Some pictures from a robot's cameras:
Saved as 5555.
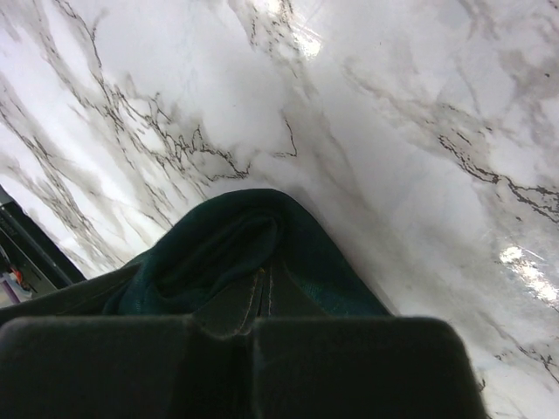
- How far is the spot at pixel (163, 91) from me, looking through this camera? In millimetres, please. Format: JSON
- {"estimate_mm": 149}
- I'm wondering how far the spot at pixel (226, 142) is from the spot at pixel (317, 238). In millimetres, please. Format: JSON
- {"estimate_mm": 55}
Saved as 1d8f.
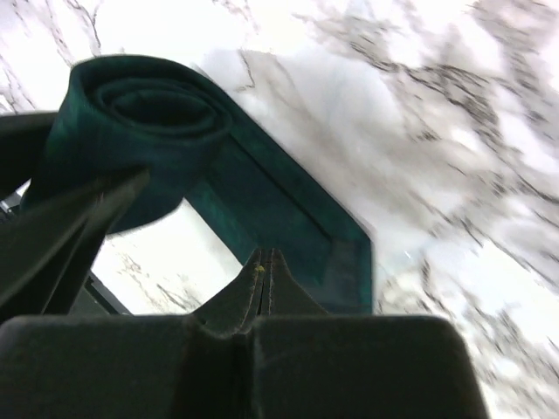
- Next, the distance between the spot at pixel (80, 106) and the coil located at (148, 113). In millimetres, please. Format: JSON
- {"estimate_mm": 34}
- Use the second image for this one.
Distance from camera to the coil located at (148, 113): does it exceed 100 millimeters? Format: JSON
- {"estimate": true}
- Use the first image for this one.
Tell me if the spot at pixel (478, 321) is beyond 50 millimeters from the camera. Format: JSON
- {"estimate": true}
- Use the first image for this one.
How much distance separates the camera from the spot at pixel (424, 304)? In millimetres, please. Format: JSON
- {"estimate_mm": 134}
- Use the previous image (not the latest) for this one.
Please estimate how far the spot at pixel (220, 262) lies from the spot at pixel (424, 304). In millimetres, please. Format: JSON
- {"estimate_mm": 81}
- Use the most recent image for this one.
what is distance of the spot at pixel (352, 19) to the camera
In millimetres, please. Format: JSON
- {"estimate_mm": 134}
